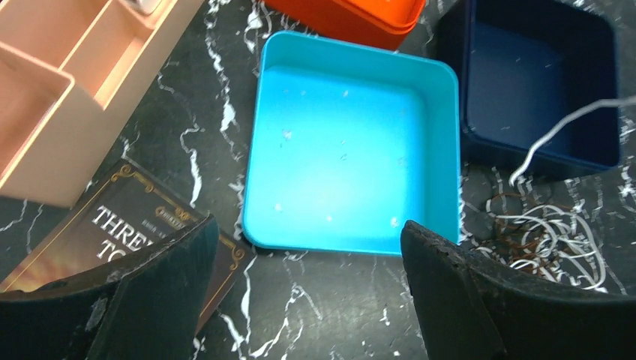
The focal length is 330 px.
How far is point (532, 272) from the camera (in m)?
0.35
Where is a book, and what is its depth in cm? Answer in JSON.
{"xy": [131, 213], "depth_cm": 27.1}
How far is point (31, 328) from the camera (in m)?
0.05
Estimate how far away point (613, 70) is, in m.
0.35
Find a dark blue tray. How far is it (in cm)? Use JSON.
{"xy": [529, 50], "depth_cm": 40.2}
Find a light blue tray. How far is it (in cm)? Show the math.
Pixel: (354, 168)
Endpoints: (252, 138), (458, 149)
Apparent size = √((458 − 252)² + (149 − 138)²) = 206 px
True size ≈ 19.1 cm
Depth = focal length × true size ÷ apparent size = 330 × 19.1 ÷ 206 = 30.6 cm
